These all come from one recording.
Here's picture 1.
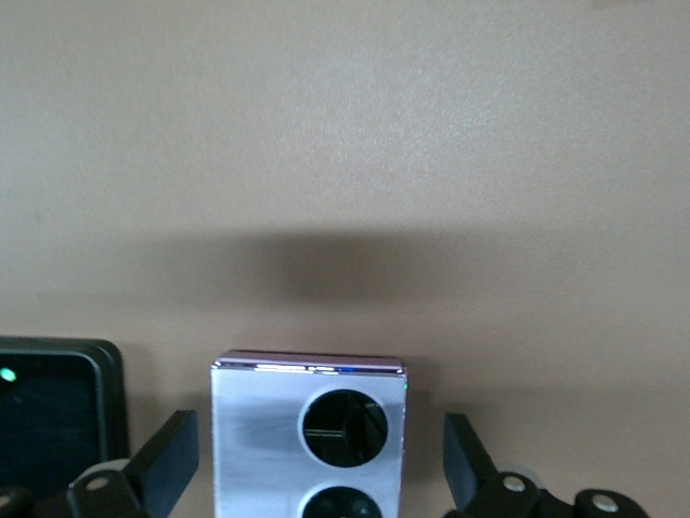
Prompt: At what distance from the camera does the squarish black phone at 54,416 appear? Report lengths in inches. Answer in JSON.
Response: {"answer_in": 6.5}

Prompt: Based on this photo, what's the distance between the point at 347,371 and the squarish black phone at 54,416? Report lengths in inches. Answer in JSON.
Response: {"answer_in": 4.7}

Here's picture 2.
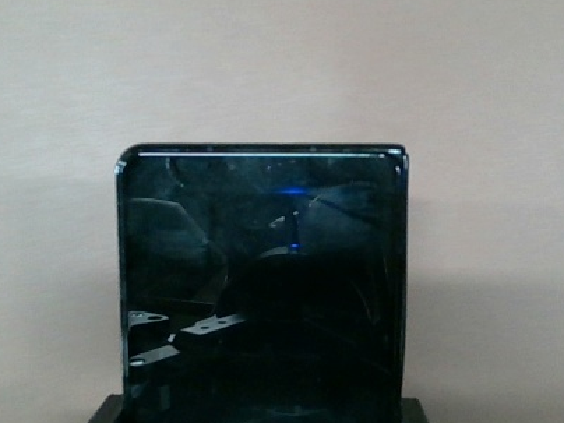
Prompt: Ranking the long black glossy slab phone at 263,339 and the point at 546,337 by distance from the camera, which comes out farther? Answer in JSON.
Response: {"answer": "point at 546,337"}

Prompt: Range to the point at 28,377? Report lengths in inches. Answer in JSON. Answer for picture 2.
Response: {"answer_in": 7.2}

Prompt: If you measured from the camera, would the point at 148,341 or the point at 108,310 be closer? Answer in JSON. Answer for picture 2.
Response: {"answer": "point at 148,341"}

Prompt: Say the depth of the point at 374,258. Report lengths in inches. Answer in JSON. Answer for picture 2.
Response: {"answer_in": 5.0}

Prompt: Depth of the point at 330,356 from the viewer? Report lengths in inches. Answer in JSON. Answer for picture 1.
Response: {"answer_in": 6.5}

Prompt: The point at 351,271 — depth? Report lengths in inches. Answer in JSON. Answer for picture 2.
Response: {"answer_in": 5.0}

